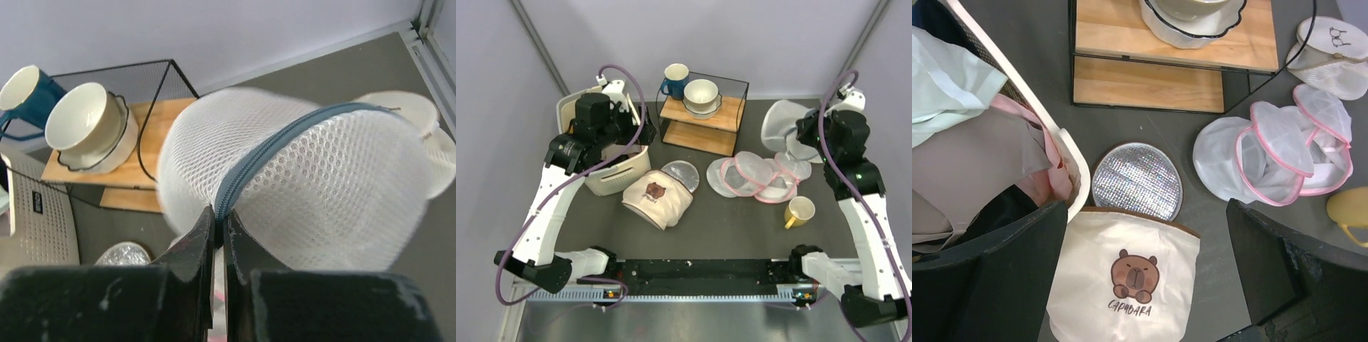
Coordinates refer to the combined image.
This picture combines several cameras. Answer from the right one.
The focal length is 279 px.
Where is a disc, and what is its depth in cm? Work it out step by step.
Pixel: (1136, 180)
Edges: (1095, 169), (1181, 187)
Apparent size = √((1181 − 1095)² + (187 − 169)²) = 88 px
Real size ≈ 15.6 cm
Depth = focal length × real size ÷ apparent size = 279 × 15.6 ÷ 88 = 49.5 cm
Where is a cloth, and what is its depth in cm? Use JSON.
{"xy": [1125, 286], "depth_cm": 32.9}
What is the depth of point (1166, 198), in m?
0.493
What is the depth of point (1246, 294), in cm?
12.0
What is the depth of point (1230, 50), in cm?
38.4
